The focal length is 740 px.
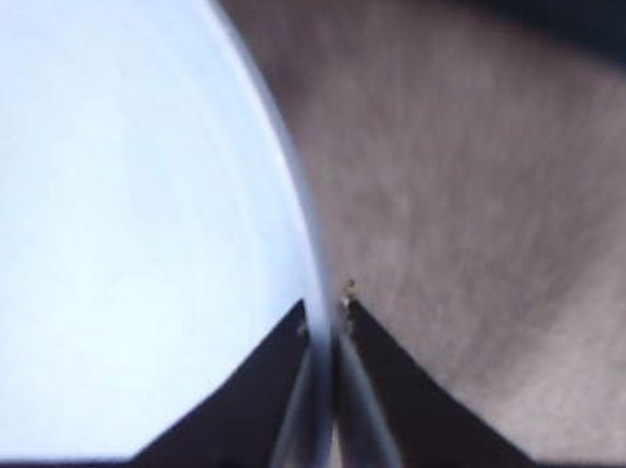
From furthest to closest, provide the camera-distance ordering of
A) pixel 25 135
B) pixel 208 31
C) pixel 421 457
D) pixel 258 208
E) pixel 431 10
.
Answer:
1. pixel 431 10
2. pixel 25 135
3. pixel 258 208
4. pixel 208 31
5. pixel 421 457

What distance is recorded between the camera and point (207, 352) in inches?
6.40

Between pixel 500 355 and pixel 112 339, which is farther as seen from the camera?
pixel 500 355

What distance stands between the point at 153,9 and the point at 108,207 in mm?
48

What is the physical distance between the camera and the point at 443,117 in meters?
0.21

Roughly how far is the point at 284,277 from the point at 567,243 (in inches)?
3.74

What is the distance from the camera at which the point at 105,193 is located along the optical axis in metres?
0.17

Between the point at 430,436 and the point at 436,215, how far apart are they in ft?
0.44

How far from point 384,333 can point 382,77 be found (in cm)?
11.8

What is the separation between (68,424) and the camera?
0.619 ft

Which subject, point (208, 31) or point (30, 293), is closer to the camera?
point (208, 31)

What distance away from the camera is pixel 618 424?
0.20 metres

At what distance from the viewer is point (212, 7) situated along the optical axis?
10.9 cm

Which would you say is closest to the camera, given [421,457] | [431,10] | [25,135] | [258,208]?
[421,457]

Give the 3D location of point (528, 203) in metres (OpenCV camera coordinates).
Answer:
(0.061, -0.009, 0.207)

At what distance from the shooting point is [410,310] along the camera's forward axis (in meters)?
0.22

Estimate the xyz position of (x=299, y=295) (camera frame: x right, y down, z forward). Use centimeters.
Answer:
(-0.3, 1.2, 14.6)

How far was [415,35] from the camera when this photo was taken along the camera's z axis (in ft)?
0.70

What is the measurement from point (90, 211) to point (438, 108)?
10.2 cm

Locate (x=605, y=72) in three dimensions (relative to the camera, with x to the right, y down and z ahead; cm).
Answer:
(7.9, -4.4, 19.7)

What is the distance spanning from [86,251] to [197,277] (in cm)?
3.2

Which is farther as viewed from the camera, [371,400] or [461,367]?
[461,367]

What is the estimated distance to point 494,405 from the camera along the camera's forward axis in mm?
215
